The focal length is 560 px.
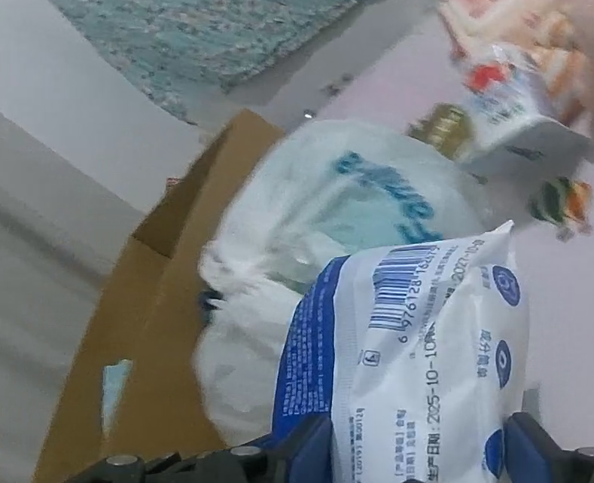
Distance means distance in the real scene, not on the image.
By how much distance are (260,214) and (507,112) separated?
0.512ft

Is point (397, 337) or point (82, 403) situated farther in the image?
point (82, 403)

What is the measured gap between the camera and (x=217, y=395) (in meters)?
0.345

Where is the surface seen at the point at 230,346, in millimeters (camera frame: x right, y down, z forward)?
(-41, 61, 332)

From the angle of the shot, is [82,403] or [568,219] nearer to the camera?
[568,219]

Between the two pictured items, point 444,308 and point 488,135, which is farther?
point 488,135

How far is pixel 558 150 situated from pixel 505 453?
0.232m

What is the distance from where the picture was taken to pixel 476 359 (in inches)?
5.34

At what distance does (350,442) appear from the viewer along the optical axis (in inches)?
5.54

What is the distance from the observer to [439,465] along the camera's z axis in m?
0.127

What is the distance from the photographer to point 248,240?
0.333 metres

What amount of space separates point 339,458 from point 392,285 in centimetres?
5.1

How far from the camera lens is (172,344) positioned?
0.392 meters

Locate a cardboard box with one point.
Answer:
[143, 316]

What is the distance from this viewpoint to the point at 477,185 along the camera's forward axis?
1.103 ft

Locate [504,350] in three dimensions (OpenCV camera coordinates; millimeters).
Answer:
(54, 28, 139)

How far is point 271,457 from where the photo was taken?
0.105 metres

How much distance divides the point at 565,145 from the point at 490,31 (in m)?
0.137
